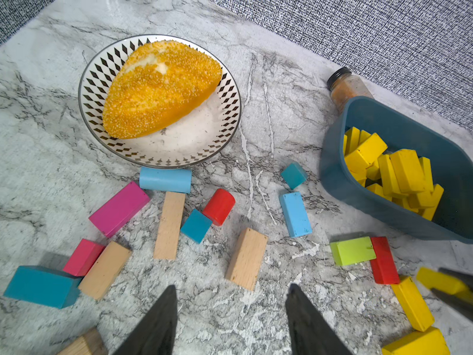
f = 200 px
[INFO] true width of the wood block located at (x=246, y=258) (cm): 3.4
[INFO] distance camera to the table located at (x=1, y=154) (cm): 23.0
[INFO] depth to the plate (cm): 27.6
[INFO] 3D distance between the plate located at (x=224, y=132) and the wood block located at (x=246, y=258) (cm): 15.6
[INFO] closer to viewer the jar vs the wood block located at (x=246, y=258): wood block
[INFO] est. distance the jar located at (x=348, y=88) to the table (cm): 50.4
